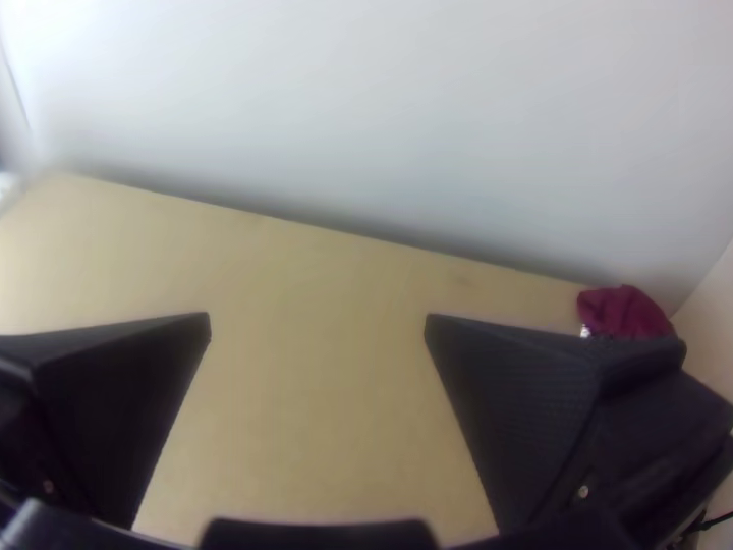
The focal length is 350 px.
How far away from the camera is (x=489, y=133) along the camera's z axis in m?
0.426

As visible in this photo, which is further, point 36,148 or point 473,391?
point 36,148

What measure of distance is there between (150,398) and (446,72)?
0.445m

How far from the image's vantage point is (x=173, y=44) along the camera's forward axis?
1.313 ft

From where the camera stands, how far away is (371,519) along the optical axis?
25.6 cm

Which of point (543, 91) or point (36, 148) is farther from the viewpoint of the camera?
point (36, 148)

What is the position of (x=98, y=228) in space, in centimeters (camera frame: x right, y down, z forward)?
(-43.0, -6.4, 44.0)

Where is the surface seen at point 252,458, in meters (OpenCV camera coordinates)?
(-0.098, 0.174, 0.281)

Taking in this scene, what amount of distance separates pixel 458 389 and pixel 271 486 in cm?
25.8

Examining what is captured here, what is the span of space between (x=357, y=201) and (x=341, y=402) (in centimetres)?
34.4

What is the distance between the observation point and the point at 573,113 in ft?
1.210

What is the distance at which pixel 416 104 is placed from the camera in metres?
0.420

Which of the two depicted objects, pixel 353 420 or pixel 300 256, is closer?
pixel 353 420

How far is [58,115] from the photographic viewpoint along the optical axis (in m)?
0.560

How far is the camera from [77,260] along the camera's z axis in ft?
1.300

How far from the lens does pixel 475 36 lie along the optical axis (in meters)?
0.331

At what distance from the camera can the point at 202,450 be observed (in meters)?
0.277

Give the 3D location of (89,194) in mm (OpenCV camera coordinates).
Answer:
(-519, -140, 493)

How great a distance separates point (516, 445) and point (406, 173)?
0.478m

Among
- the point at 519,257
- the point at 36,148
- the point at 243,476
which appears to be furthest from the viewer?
the point at 36,148

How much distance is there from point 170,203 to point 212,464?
0.406 m

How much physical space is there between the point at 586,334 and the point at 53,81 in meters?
1.155

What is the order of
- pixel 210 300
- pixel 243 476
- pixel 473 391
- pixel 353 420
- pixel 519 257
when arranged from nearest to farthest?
pixel 473 391 → pixel 243 476 → pixel 353 420 → pixel 210 300 → pixel 519 257
